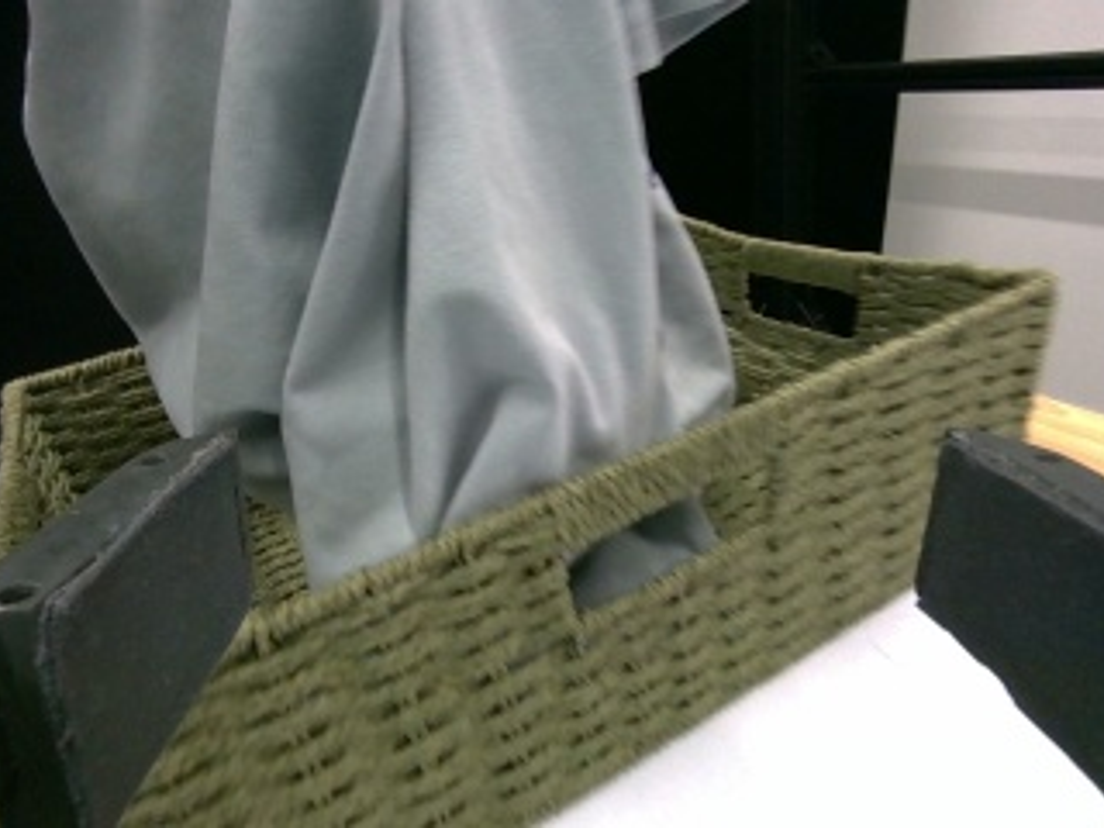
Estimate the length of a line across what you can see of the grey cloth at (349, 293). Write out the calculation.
Physical span ≈ 19.8 cm
Edges: (108, 293), (708, 293)
Span in the image = 708 - 108 = 600 px
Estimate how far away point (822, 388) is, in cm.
24.0
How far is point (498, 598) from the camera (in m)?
0.203
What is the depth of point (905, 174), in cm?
149.3
